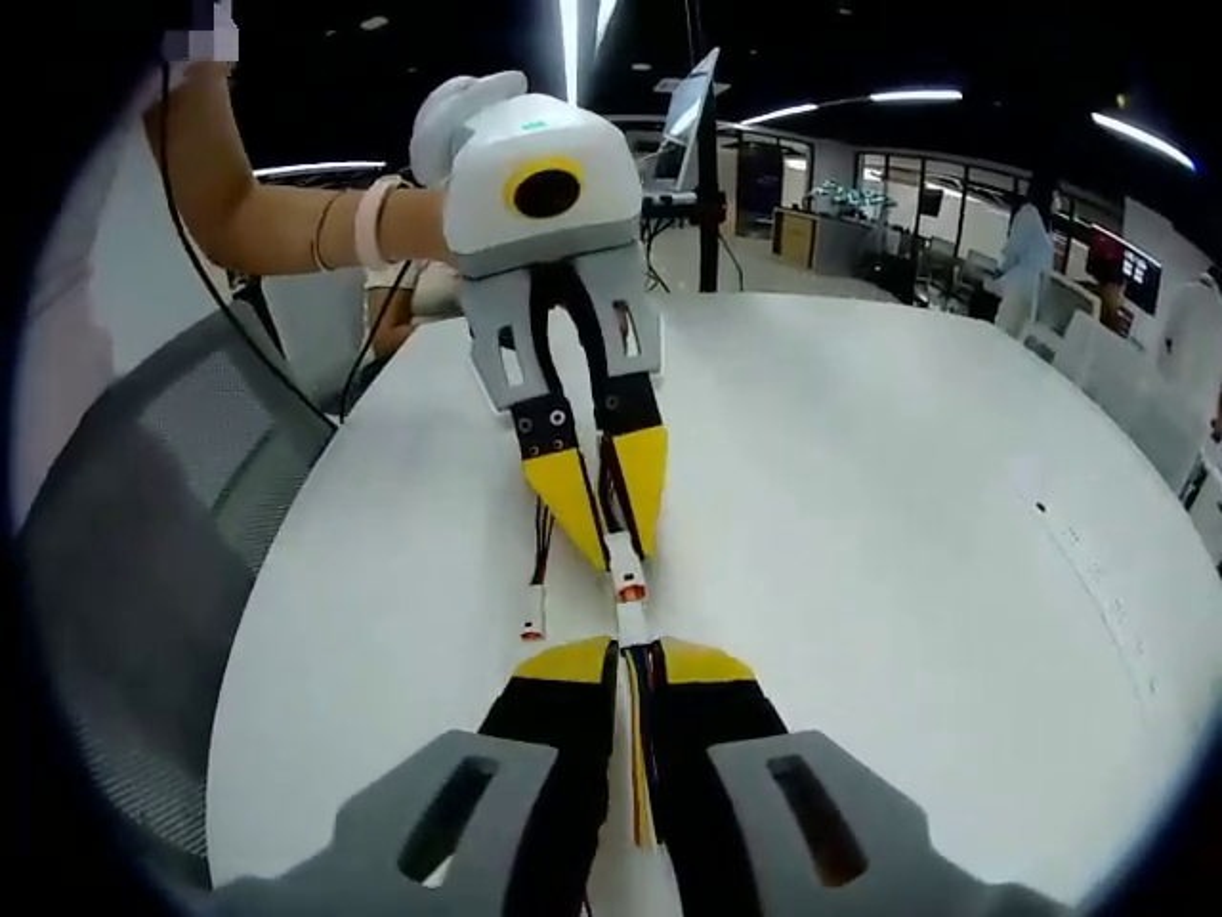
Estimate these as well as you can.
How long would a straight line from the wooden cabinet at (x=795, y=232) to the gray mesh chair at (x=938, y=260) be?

The distance from the wooden cabinet at (x=795, y=232) to the gray mesh chair at (x=938, y=260) is 1.861 metres.

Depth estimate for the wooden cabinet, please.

From the viewpoint of this photo, the wooden cabinet is 3.824 metres away.

